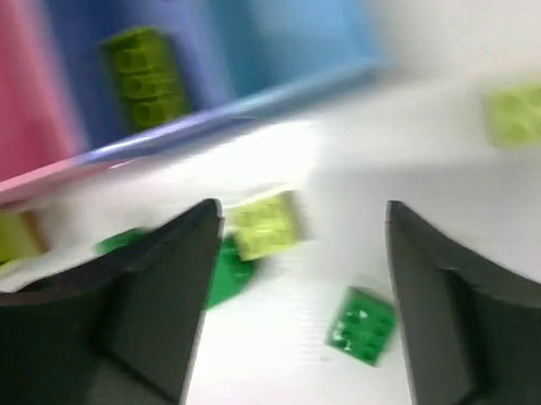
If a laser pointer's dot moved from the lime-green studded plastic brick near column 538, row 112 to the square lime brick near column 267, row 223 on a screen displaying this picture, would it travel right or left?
left
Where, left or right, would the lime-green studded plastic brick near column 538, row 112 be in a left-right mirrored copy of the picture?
left
